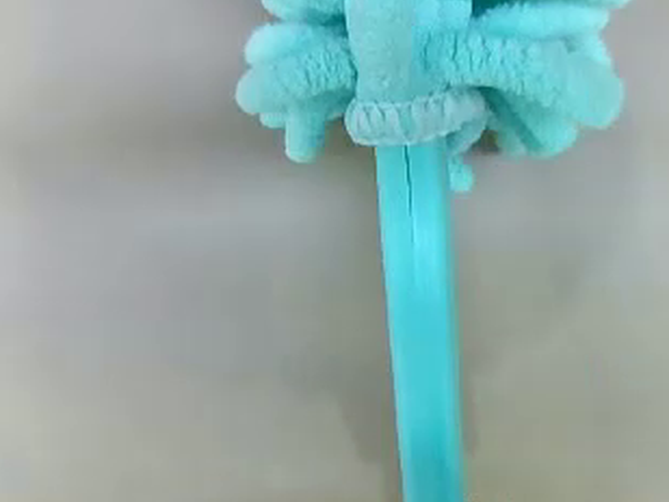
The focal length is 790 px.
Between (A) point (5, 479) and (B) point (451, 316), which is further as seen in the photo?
(A) point (5, 479)

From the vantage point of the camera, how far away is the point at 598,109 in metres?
0.123

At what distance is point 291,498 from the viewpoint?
0.589 feet

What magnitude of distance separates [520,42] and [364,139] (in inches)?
1.14

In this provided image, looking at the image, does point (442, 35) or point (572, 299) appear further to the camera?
point (572, 299)

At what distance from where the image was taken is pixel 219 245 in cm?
17.5

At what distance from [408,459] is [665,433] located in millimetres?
85

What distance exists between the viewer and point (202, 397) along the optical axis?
17.8 cm

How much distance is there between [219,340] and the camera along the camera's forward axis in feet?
0.580

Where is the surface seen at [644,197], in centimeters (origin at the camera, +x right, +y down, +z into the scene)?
(7.0, -1.3, 16.9)

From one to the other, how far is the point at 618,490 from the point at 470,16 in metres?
0.120

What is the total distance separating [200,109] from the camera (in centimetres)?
17.2

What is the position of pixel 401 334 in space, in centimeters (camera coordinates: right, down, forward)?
(1.1, 1.3, 12.5)

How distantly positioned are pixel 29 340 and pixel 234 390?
52mm

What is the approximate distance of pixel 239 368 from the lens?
0.581 ft

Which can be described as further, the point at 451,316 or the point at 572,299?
the point at 572,299

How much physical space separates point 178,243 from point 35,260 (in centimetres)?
3.6

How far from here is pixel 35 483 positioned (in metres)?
0.183

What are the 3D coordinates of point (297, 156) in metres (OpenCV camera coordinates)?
(-0.006, -0.016, 0.136)

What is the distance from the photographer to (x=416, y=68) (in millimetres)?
117

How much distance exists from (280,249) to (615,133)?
8.0cm
